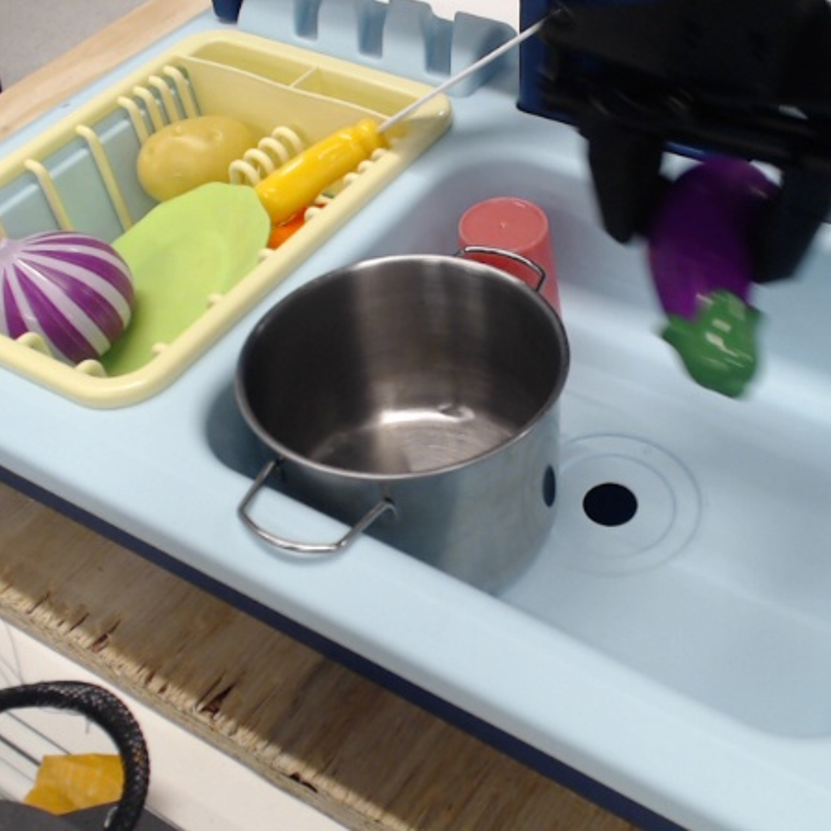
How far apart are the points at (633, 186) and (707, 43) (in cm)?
5.4
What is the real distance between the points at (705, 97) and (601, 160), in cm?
3.9
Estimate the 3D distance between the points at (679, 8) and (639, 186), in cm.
6.6
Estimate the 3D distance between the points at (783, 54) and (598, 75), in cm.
5.2
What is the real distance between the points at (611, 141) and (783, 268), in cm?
6.0
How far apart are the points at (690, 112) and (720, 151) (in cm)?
1.3
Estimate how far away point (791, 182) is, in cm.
28.2
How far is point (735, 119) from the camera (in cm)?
28.9
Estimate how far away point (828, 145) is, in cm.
27.7
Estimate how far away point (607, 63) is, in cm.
29.3
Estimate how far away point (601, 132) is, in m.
0.29
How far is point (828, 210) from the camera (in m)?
0.28
